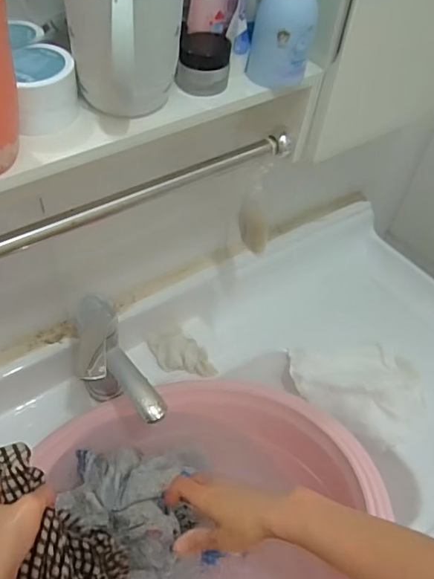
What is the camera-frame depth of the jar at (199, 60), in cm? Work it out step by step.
Opposite edges: (202, 32), (202, 96)
Real size parallel to the image plane ≈ 5.6 cm
Size in pixels = 96 − 32 = 64 px
Focal length ≈ 520 px
Depth = focal length × real size / size in pixels = 520 × 5.6 / 64 = 45.5 cm
